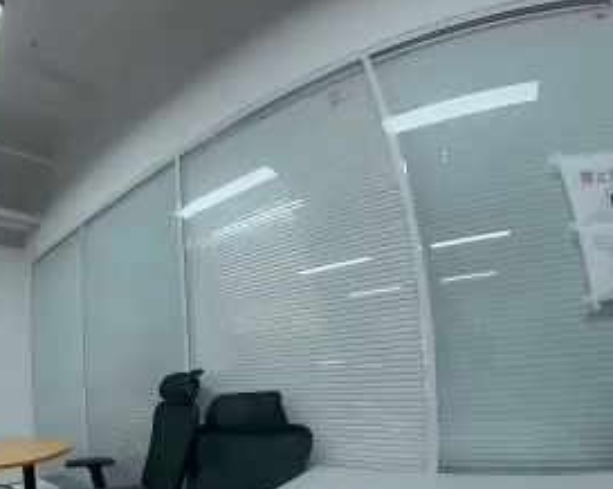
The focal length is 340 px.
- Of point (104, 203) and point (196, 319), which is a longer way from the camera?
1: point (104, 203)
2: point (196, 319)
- 1
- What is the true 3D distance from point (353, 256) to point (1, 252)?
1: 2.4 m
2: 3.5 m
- 2
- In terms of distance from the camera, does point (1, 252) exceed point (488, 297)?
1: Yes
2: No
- 1
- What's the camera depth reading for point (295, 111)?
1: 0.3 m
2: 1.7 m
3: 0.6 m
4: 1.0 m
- 2
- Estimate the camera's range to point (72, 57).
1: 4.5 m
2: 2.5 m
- 2
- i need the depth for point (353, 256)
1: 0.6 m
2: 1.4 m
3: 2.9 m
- 2
